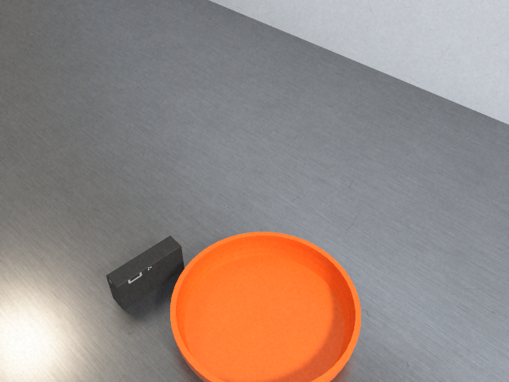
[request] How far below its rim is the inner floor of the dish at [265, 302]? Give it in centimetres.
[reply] 2.1cm
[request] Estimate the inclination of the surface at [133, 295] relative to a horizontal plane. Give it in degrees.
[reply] 90°
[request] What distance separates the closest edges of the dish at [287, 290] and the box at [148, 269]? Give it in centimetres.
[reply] 1.2cm
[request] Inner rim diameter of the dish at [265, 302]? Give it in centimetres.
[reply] 12.9cm
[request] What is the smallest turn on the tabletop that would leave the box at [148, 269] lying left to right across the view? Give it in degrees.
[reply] 43°
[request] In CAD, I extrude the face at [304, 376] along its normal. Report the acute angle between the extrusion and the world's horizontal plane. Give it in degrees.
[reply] 90°
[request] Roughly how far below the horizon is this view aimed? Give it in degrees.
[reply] 43°
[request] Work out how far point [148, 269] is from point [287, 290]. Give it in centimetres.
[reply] 10.9cm
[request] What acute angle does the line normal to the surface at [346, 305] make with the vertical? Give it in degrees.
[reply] 73°
